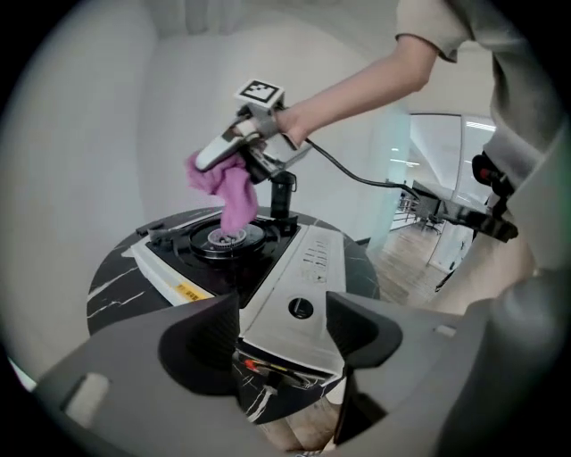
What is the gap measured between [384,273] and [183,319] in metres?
2.267

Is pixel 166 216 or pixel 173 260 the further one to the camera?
pixel 166 216

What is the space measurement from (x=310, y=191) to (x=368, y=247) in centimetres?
175.2

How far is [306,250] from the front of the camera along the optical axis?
19.9cm

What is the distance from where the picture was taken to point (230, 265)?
0.512 feet

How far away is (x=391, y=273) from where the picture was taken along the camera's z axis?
1649 mm

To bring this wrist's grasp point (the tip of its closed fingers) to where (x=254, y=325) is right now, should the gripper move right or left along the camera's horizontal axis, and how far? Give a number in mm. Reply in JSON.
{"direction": "left", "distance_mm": 32}

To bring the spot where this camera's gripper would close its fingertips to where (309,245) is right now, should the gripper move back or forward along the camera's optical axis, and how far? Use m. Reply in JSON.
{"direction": "forward", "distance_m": 0.102}

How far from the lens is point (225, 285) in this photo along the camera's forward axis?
0.126 metres

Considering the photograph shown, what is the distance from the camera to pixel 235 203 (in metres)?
0.193

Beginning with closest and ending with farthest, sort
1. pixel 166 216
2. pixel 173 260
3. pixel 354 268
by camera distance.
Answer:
pixel 173 260 → pixel 354 268 → pixel 166 216

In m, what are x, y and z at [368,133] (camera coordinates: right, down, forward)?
(0.941, -1.100, 1.213)

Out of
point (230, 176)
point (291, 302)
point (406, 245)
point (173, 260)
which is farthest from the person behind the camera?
point (406, 245)

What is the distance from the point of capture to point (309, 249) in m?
0.202

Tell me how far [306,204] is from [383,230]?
1.940 meters

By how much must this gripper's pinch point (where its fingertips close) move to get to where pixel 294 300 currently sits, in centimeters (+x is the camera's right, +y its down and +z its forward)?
(0.0, 1.3, 0.6)

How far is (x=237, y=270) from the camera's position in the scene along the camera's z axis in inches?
5.87

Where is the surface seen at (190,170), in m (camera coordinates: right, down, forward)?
(-0.146, -0.089, 0.171)

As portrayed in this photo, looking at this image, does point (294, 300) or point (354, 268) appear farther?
point (354, 268)

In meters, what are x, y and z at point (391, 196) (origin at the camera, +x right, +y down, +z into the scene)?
(1.787, -0.548, 1.916)

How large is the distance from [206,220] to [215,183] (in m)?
0.119

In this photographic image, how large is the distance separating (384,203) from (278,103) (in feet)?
7.654

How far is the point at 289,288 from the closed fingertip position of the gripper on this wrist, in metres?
0.021

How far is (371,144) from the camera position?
1299mm

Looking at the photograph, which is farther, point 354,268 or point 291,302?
point 354,268

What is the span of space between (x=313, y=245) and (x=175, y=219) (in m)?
0.586

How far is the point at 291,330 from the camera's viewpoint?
0.288 ft
